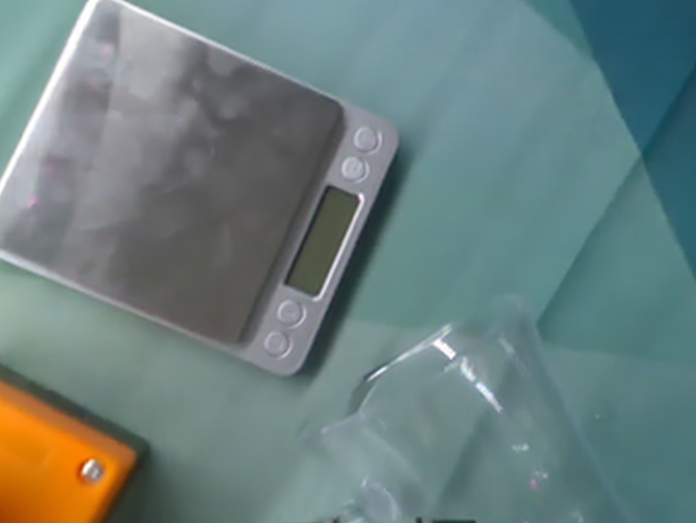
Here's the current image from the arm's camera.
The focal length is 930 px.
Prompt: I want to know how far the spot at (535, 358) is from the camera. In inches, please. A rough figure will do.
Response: 14 inches.

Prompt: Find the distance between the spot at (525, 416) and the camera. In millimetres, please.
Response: 354 millimetres.

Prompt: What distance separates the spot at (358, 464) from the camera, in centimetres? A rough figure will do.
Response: 35 centimetres.

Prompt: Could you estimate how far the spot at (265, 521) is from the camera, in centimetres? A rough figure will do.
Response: 35 centimetres.

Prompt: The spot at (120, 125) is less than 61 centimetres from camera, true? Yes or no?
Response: Yes.

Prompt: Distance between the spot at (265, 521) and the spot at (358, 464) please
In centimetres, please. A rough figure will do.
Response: 4 centimetres.

